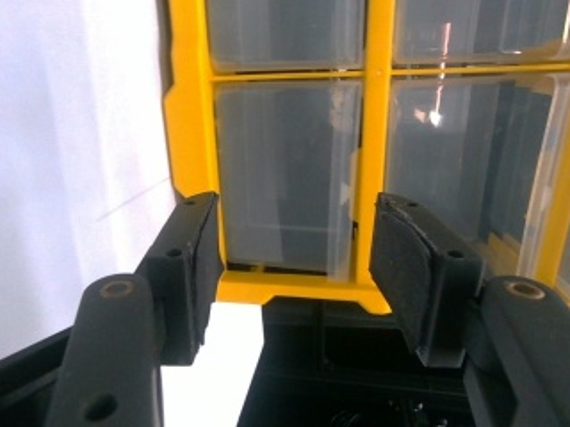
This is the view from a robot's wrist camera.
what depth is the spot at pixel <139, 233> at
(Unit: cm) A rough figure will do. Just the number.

19

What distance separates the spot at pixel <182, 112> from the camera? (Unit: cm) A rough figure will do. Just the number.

21

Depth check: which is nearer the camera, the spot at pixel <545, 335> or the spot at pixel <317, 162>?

spot at pixel <545, 335>

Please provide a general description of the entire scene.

A yellow frame holding several translucent, greyish plastic panels or compartments fills the upper middle and right of the view. A pale, white surface lies to the left, and a dark area is visible below the frame. Two black gripper fingers extend into view from the lower left and lower right.

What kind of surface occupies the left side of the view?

A plain white surface

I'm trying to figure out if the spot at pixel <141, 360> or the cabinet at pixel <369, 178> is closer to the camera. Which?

spot at pixel <141, 360>

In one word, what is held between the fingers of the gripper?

Nothing

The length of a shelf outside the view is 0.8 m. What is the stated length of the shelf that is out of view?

0.8 m

